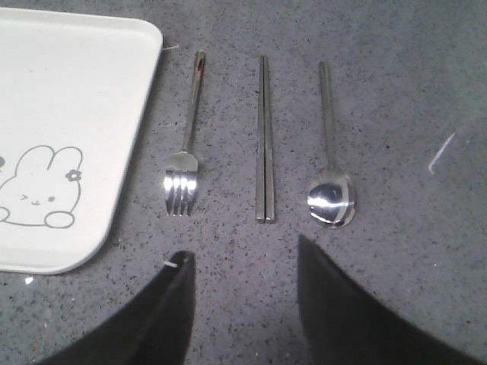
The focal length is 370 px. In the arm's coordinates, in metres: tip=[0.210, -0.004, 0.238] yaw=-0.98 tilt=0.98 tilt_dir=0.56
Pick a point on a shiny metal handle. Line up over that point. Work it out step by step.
Shiny metal handle: at (200, 57)
Where the gripper would land: (245, 358)
Offset right in the image ≈ -0.039 m
Offset up in the image ≈ 0.272 m
Image right, in the arm's axes = (cos(yaw), sin(yaw)) = (cos(-0.98), sin(-0.98)) = (0.557, -0.830)
Image up, in the arm's axes = (-sin(yaw), cos(yaw)) = (0.830, 0.557)
Move = offset right × image right + offset up × image up = -0.039 × (0.557, -0.830) + 0.272 × (0.830, 0.557) = (0.204, 0.184) m
Target = tip + move = (0.210, -0.004) + (0.204, 0.184) = (0.414, 0.180) m
Length of the move = √(0.204² + 0.184²) = 0.275 m
Lined up before the move (within 0.02 m)? 0.275 ≥ 0.02, so no
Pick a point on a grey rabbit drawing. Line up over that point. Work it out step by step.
Grey rabbit drawing: at (41, 194)
Where the gripper would land: (245, 358)
Offset right in the image ≈ -0.149 m
Offset up in the image ≈ 0.111 m
Image right, in the arm's axes = (cos(yaw), sin(yaw)) = (cos(-0.98), sin(-0.98)) = (0.557, -0.830)
Image up, in the arm's axes = (-sin(yaw), cos(yaw)) = (0.830, 0.557)
Move = offset right × image right + offset up × image up = -0.149 × (0.557, -0.830) + 0.111 × (0.830, 0.557) = (0.009, 0.185) m
Target = tip + move = (0.210, -0.004) + (0.009, 0.185) = (0.219, 0.181) m
Length of the move = √(0.009² + 0.185²) = 0.185 m
Lined up before the move (within 0.02 m)? 0.185 ≥ 0.02, so no
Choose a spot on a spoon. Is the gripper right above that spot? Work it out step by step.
Spoon: at (330, 193)
Where the gripper would land: (245, 358)
Offset right in the image ≈ 0.069 m
Offset up in the image ≈ 0.115 m
Image right, in the arm's axes = (cos(yaw), sin(yaw)) = (cos(-0.98), sin(-0.98)) = (0.557, -0.830)
Image up, in the arm's axes = (-sin(yaw), cos(yaw)) = (0.830, 0.557)
Move = offset right × image right + offset up × image up = 0.069 × (0.557, -0.830) + 0.115 × (0.830, 0.557) = (0.134, 0.007) m
Target = tip + move = (0.210, -0.004) + (0.134, 0.007) = (0.344, 0.003) m
Length of the move = √(0.134² + 0.007²) = 0.134 m
Lined up (within 0.02 m)? 0.134 ≥ 0.02, so no
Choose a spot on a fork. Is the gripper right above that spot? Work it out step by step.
Fork: at (181, 163)
Where the gripper would land: (245, 358)
Offset right in the image ≈ -0.048 m
Offset up in the image ≈ 0.140 m
Image right, in the arm's axes = (cos(yaw), sin(yaw)) = (cos(-0.98), sin(-0.98)) = (0.557, -0.830)
Image up, in the arm's axes = (-sin(yaw), cos(yaw)) = (0.830, 0.557)
Move = offset right × image right + offset up × image up = -0.048 × (0.557, -0.830) + 0.140 × (0.830, 0.557) = (0.089, 0.118) m
Target = tip + move = (0.210, -0.004) + (0.089, 0.118) = (0.299, 0.114) m
Length of the move = √(0.089² + 0.118²) = 0.148 m
Lined up (within 0.02 m)? 0.148 ≥ 0.02, so no
